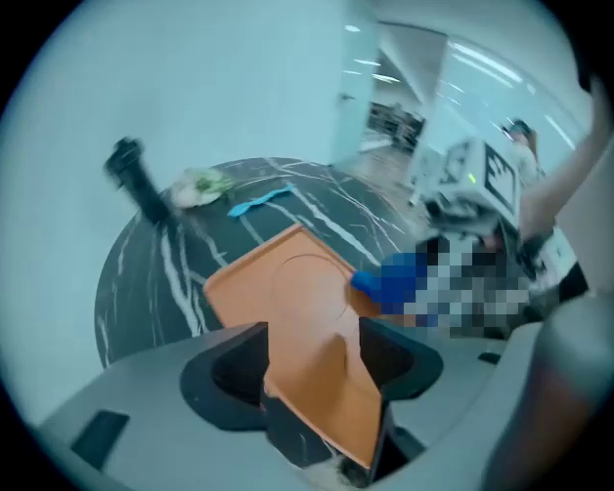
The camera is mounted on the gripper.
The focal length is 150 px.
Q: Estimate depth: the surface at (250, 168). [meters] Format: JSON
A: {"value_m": 0.455}
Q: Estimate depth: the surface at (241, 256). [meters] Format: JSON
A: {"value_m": 0.247}
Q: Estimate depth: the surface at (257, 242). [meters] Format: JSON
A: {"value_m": 0.267}
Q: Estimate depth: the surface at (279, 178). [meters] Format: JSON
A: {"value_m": 0.418}
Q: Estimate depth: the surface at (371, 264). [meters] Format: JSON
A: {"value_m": 0.256}
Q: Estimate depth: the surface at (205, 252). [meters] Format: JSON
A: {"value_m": 0.245}
